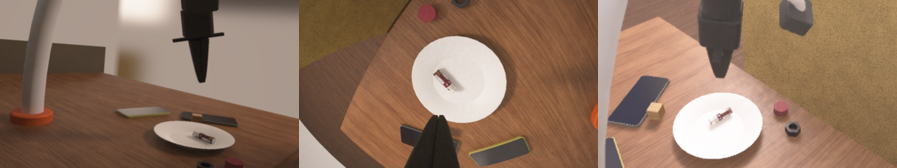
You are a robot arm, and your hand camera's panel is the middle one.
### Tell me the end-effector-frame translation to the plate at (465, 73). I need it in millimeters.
41 right; 18 up; 119 forward

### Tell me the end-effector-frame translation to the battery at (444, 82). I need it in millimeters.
5 right; 4 up; 115 forward

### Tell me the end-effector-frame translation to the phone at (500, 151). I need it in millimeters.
139 right; 176 down; 117 forward

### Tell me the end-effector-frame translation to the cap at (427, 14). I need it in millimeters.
21 left; 120 up; 108 forward

